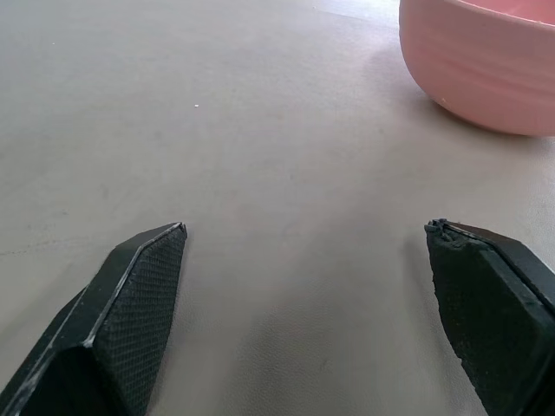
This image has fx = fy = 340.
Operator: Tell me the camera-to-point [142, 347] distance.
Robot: 6.9cm
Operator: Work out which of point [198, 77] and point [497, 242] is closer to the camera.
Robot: point [497, 242]
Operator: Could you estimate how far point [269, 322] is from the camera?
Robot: 9.3cm
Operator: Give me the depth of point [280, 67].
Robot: 19.7cm
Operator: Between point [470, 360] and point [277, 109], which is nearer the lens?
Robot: point [470, 360]
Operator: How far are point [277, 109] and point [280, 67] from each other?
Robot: 4.6cm
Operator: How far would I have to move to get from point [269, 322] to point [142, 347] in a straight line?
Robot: 3.5cm
